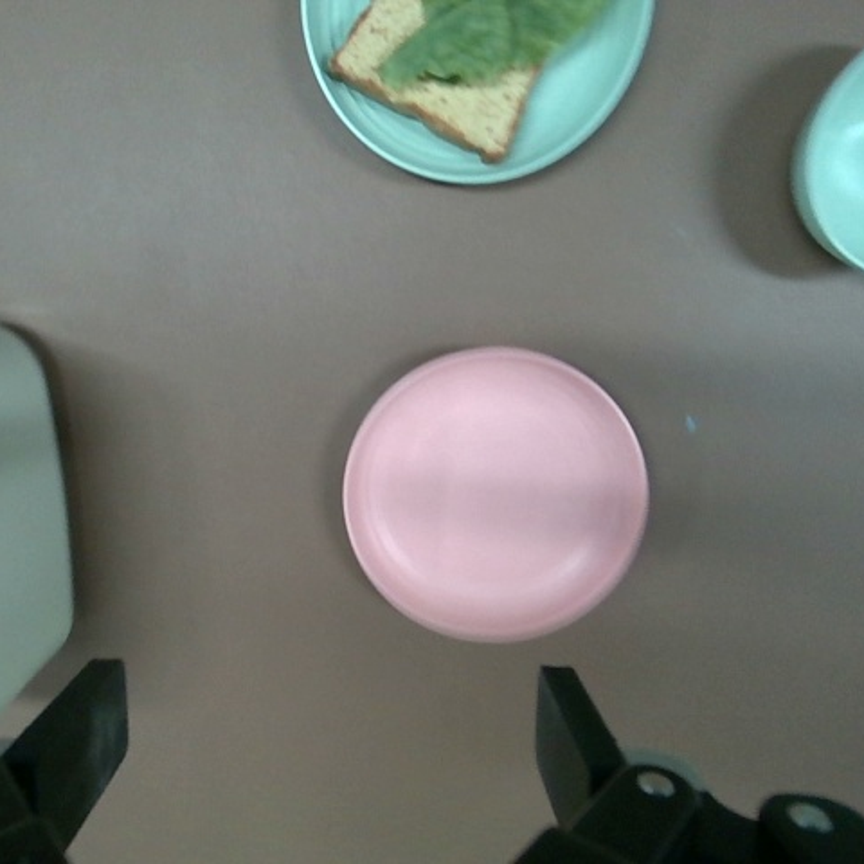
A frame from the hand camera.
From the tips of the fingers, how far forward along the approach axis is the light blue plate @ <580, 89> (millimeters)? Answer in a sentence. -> The light blue plate @ <580, 89> lies ahead of the gripper tips, along the gripper axis, by 274 millimeters.
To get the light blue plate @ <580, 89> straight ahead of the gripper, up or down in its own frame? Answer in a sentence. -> For pointing at the light blue plate @ <580, 89>, the required vertical shift in gripper coordinates is up.
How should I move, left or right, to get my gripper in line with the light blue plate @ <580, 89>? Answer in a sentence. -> Horizontally, the light blue plate @ <580, 89> is offset from the gripper to the right.
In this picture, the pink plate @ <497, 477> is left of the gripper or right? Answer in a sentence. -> Compared with the jaws, the pink plate @ <497, 477> is off to the right.
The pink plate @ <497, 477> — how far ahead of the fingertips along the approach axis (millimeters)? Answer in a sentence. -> The pink plate @ <497, 477> lies ahead of the gripper tips, along the gripper axis, by 319 millimeters.
